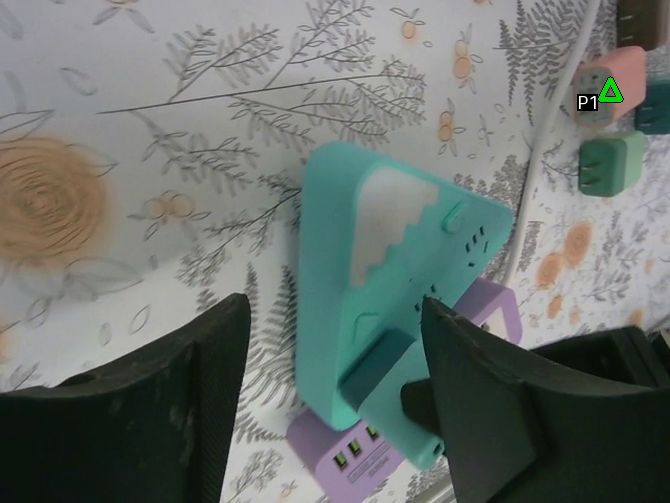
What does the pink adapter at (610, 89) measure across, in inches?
Roughly 2 inches.
